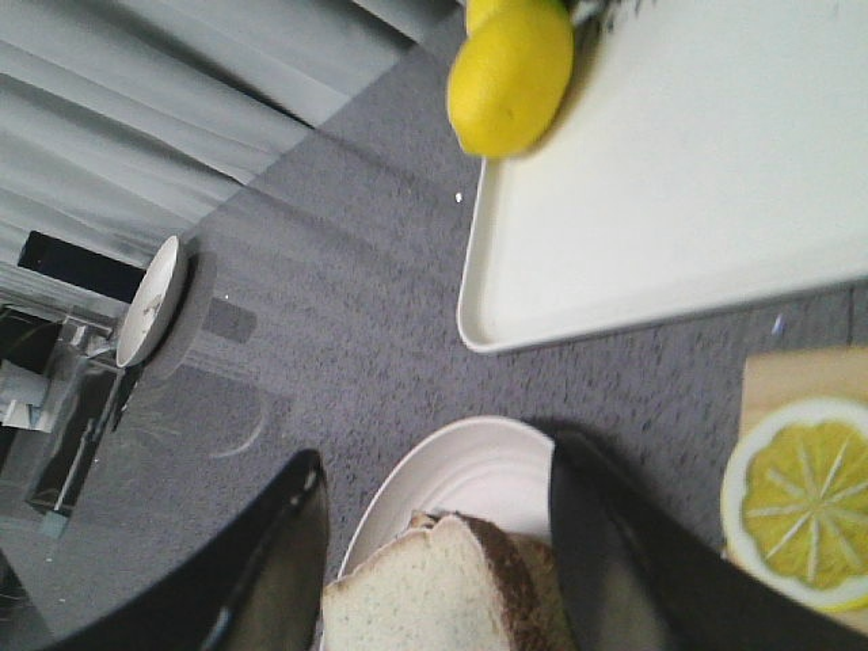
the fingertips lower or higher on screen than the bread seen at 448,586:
Higher
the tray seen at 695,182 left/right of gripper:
Right
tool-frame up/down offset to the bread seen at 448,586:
Down: 0.10 meters
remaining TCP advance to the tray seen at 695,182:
0.20 meters
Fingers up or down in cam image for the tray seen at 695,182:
Up
